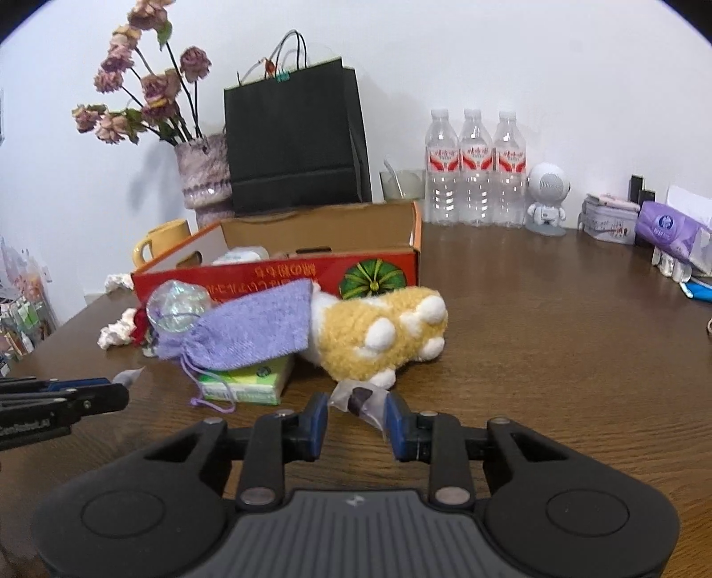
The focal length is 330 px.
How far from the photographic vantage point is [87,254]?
94.3 centimetres

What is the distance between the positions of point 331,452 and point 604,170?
72.0cm

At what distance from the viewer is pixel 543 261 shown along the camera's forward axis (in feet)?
1.37

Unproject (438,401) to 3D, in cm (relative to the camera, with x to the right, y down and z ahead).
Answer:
(5.6, 5.7, 21.7)

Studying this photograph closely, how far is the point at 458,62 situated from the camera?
1.532ft

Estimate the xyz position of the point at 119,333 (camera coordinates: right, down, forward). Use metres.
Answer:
(-0.277, 0.017, 0.315)

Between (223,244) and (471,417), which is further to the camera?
(223,244)

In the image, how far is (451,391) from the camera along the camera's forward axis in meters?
0.22

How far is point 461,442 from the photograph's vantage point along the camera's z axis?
78 millimetres

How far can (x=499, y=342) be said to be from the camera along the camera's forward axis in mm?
267

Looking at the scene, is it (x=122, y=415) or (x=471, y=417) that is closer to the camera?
(x=471, y=417)

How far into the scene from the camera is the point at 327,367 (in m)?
0.22

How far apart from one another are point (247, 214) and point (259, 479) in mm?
630

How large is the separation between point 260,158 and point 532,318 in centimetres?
53.0

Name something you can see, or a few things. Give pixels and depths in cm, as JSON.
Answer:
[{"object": "yellow plush toy", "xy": [382, 333], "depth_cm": 20.4}]

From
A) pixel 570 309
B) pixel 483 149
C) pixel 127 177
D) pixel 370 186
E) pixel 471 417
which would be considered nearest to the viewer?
pixel 471 417

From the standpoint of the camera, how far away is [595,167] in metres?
0.49

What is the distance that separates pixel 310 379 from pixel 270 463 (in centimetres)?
18.6
